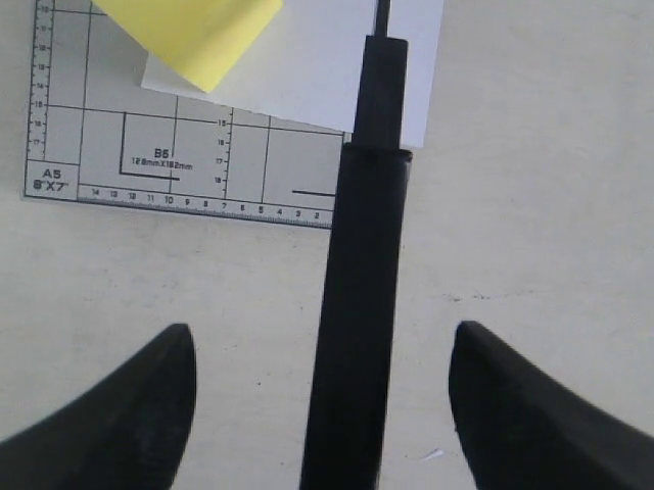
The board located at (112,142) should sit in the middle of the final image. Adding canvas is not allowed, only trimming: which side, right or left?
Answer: right
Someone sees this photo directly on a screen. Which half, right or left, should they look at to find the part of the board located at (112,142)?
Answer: left
